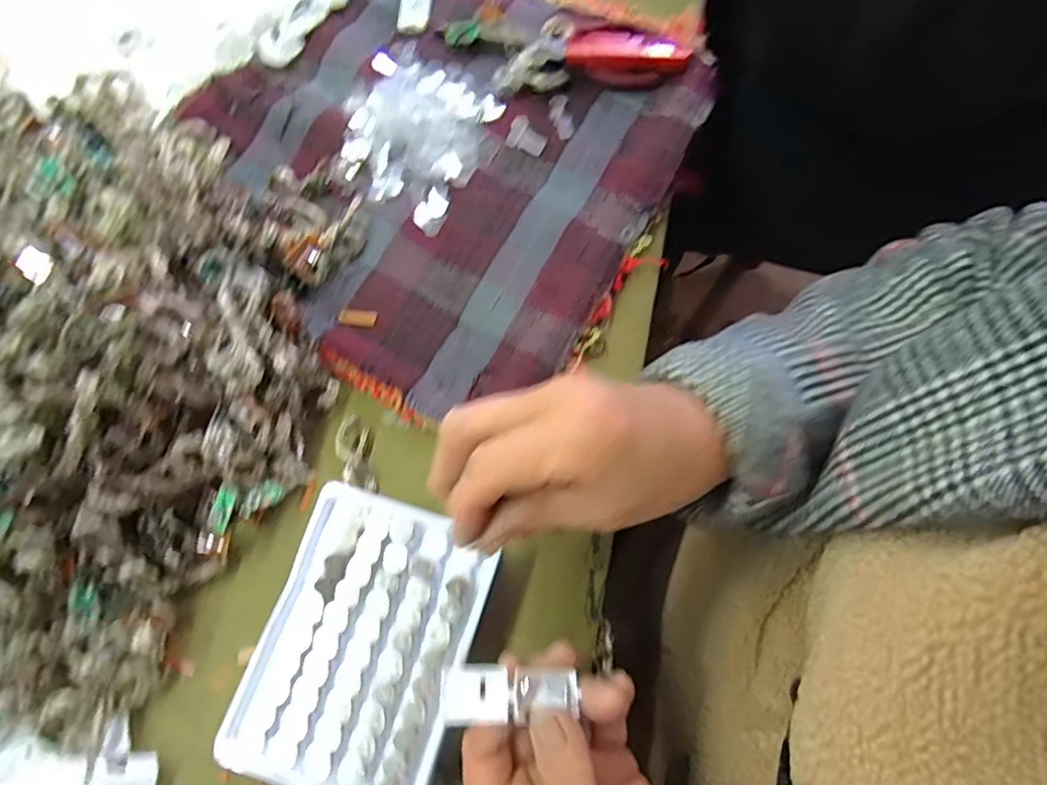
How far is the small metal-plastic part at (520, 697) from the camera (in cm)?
23.7
